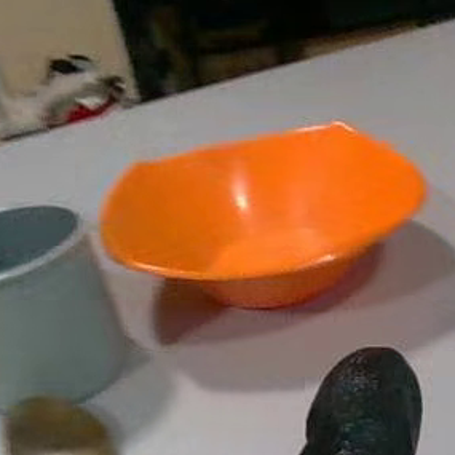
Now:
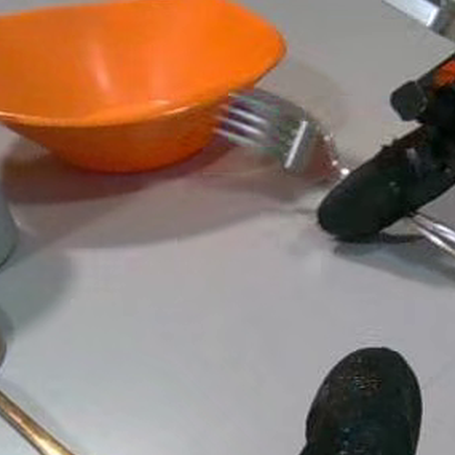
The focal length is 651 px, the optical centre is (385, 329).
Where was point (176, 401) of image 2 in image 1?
out of view
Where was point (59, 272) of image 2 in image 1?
[163, 382]
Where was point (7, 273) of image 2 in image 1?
[118, 384]
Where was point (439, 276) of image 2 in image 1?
out of view
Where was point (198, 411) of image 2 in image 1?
out of view
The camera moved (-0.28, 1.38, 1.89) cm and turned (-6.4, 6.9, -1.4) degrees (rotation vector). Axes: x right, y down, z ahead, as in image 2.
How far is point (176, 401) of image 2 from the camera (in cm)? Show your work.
In image 1: out of view, so can't triangulate
Depth by eye ≈ 24.6 cm
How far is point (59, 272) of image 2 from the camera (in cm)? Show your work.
In image 1: (163, 382)
Lens distortion: small
Without the rotation = (163, 382) rotated by (6.4, -6.9, 1.4) degrees = (71, 303)
Disparity in y = 303 − 272 = 31 px
Pixels from centre = 303 − 329 = -26 px
Depth = (focal length × move down − pixels from centre × move ahead) ÷ disparity = (651 × 1.38 − (-26) × 1.89) ÷ 31 = (898.38 − (-49.14)) ÷ 31 = 947.52 ÷ 31 = 30.6 cm
